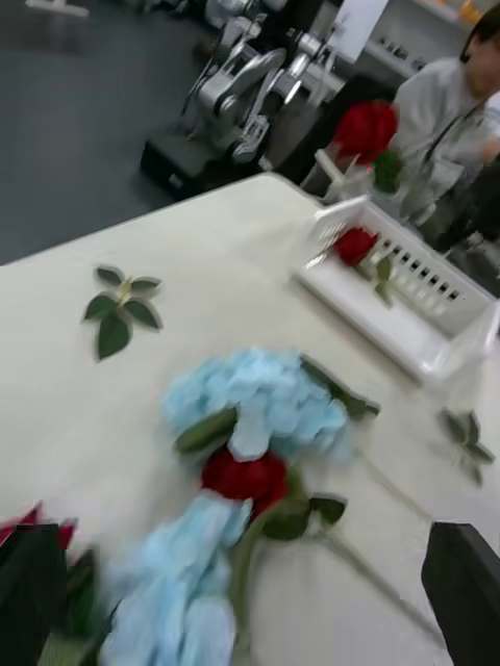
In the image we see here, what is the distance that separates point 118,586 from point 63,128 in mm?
2604

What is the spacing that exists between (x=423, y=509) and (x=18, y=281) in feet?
1.920

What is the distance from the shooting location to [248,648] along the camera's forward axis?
337 mm

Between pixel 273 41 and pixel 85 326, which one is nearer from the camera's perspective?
pixel 85 326

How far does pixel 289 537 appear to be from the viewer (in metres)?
0.406

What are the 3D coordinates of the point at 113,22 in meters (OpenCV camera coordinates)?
(-1.315, -3.049, 3.946)

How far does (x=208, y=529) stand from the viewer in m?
0.324

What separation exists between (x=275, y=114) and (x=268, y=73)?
0.242 meters

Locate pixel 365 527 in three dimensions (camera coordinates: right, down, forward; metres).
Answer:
(0.136, 0.225, 0.470)

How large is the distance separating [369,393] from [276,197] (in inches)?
21.89

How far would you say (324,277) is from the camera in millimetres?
811

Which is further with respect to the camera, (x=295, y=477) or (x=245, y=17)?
(x=245, y=17)

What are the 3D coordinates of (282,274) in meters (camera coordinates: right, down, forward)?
(0.065, -0.110, 0.761)

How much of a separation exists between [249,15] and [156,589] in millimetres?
2343

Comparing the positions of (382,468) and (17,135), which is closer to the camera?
(382,468)

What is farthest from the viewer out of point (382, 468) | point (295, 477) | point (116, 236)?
point (116, 236)

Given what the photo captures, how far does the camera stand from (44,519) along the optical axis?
0.342 metres

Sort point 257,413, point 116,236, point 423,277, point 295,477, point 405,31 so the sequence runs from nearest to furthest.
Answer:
point 257,413 < point 295,477 < point 116,236 < point 423,277 < point 405,31

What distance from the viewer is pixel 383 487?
52.1cm

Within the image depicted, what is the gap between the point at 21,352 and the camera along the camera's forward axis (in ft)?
1.427

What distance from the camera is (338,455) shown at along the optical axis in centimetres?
52.4

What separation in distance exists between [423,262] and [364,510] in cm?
56.5

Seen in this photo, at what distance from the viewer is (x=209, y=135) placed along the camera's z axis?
2.181m
